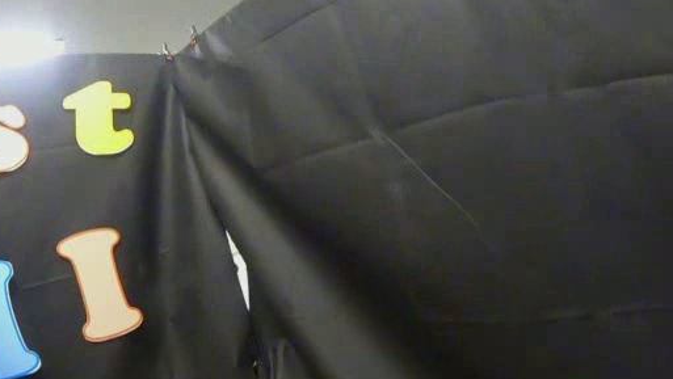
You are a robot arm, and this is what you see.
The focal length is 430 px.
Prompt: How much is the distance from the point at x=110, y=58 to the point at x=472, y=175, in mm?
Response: 1132 mm

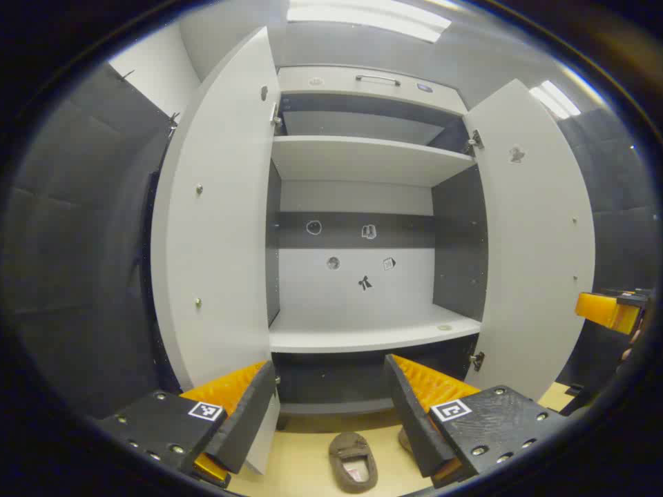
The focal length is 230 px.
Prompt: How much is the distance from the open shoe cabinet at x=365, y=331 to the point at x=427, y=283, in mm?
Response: 337 mm

